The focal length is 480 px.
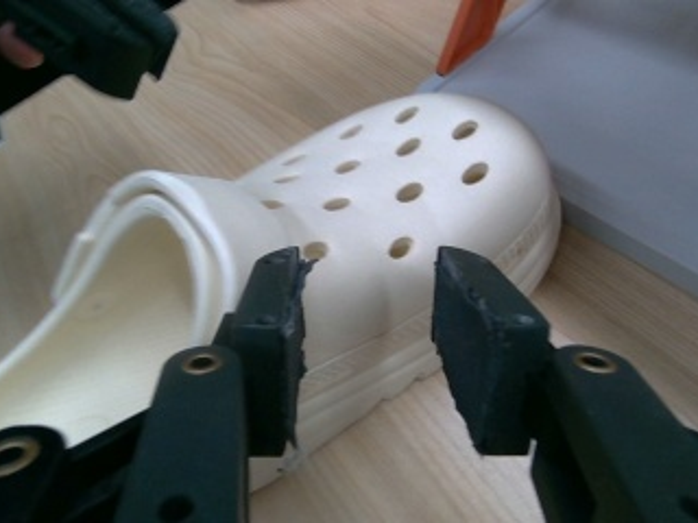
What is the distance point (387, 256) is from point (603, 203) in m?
0.11

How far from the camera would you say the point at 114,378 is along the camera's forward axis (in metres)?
0.19

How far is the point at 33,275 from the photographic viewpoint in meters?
0.27

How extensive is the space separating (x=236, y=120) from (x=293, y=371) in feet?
0.83

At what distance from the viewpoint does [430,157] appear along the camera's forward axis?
0.524 feet

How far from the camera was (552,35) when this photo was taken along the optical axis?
0.871ft

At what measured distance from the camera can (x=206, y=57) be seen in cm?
35.0

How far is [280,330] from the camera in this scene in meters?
0.07

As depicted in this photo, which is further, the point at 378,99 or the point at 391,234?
the point at 378,99

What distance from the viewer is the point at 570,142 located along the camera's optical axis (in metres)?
0.22

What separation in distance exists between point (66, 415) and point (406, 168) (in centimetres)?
16.3

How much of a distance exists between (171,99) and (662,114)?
11.57 inches

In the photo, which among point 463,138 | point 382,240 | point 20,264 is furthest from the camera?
point 20,264

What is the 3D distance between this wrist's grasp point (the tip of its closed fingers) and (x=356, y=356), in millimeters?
41

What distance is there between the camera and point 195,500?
1.90 inches

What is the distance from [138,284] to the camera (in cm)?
17.5

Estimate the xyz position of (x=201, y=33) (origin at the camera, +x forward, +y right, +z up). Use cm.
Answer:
(36.9, -11.7, 18.1)

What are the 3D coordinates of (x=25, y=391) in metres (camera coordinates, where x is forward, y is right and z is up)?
(0.185, -0.131, -0.052)

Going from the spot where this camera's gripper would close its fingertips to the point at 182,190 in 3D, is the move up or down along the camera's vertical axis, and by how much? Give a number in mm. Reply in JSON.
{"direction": "up", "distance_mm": 25}

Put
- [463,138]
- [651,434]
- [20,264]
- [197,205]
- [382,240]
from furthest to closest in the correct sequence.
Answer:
1. [20,264]
2. [463,138]
3. [382,240]
4. [197,205]
5. [651,434]

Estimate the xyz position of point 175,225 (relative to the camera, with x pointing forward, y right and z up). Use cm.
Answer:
(12.1, -4.5, 0.9)

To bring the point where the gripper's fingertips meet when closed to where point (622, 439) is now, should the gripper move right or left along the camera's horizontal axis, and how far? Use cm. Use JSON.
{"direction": "right", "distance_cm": 2.6}

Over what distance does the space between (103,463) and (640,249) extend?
0.20 metres

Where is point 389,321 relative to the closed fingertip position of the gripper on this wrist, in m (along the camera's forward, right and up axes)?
(0.033, 0.008, -0.012)

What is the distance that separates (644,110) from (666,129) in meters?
0.02

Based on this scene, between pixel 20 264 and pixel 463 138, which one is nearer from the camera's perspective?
pixel 463 138
